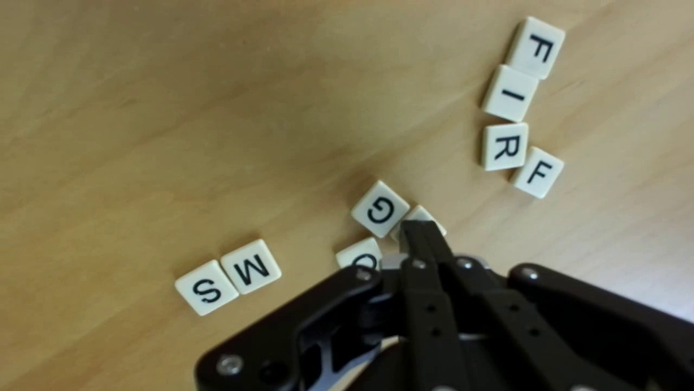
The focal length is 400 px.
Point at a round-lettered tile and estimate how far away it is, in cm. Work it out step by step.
Pixel: (359, 252)
Opposite edges: (339, 251), (382, 254)
Apparent size = √((382 − 339)² + (254 − 251)²) = 43 px
Real size ≈ 1.8 cm
Distance from the camera = focal length × real size ÷ apparent size = 400 × 1.8 ÷ 43 = 16.7 cm
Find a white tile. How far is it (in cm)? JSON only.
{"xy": [426, 218], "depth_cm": 17.1}
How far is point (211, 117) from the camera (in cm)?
14.0
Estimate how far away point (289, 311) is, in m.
0.103
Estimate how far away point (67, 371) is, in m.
0.163
